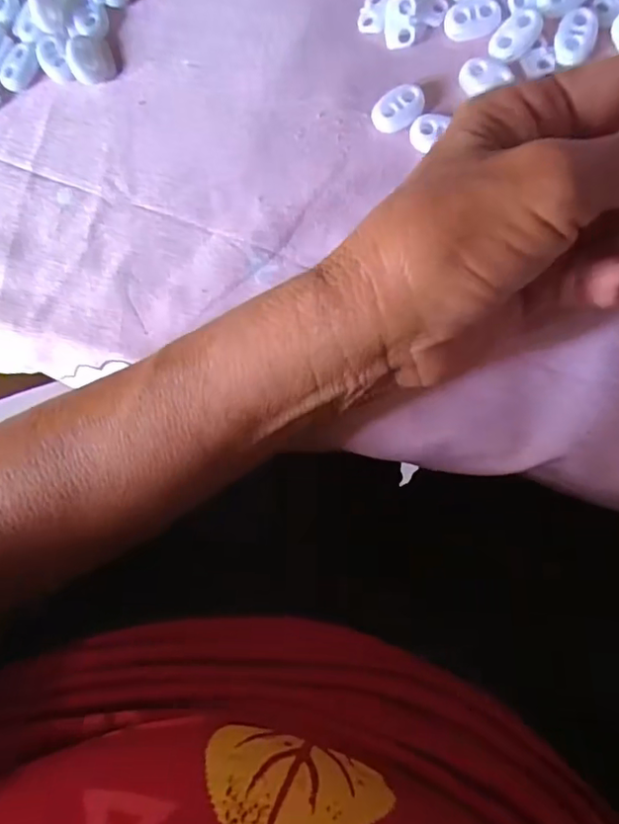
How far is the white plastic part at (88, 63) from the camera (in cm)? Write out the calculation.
Edges: (65, 60), (114, 60)
Real span ~ 2.2 cm
Apparent span = 114 - 65 = 49 px
Focal length ~ 570 px
Depth = focal length * real span / apparent span = 570 * 2.2 / 49 = 25.6 cm
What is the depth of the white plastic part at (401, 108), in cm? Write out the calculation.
Edges: (371, 110), (424, 110)
Real span ~ 2.2 cm
Apparent span = 424 - 371 = 53 px
Depth = focal length * real span / apparent span = 570 * 2.2 / 53 = 23.7 cm
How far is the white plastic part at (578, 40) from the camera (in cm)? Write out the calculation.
Edges: (586, 7), (565, 67)
Real span ~ 2.5 cm
Apparent span = sqrt((586 - 565)**2 + (67 - 7)**2) = 64 px
Depth = focal length * real span / apparent span = 570 * 2.5 / 64 = 22.3 cm
